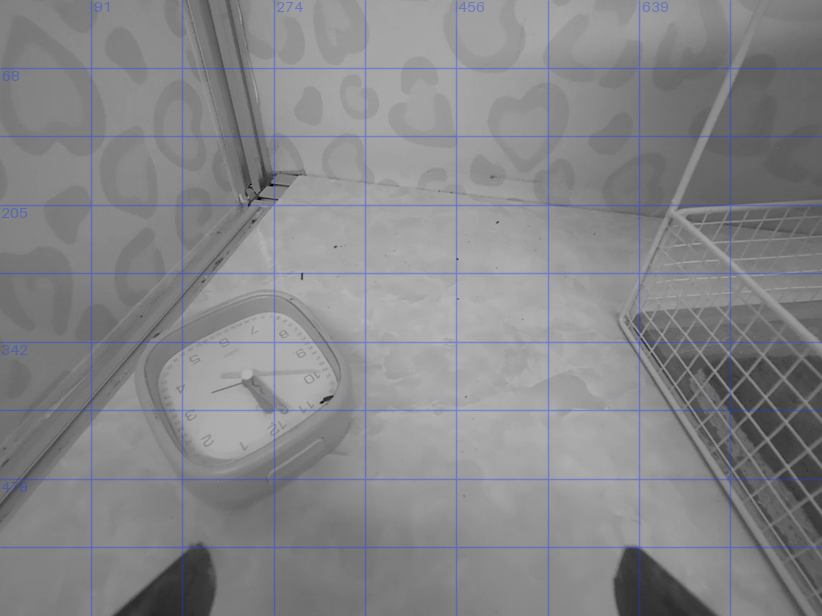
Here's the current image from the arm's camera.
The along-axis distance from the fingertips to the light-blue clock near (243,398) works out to 10.2cm.
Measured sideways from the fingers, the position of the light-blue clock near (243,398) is 8.1cm to the left.
